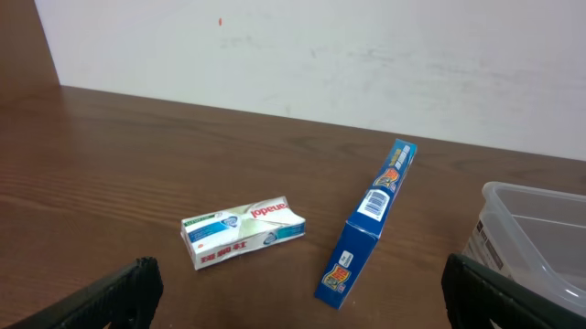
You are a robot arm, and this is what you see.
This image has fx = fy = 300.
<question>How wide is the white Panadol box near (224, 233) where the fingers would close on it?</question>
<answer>About 48 millimeters across.</answer>
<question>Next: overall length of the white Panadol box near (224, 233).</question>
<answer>About 110 millimeters, I think.</answer>
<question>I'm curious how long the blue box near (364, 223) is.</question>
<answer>About 184 millimeters.</answer>
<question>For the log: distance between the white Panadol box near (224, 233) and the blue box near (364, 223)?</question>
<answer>Around 139 millimeters.</answer>
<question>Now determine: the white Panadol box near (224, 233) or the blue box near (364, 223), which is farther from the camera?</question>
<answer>The white Panadol box is further away.</answer>
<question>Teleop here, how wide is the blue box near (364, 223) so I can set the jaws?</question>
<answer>Close to 23 millimeters.</answer>
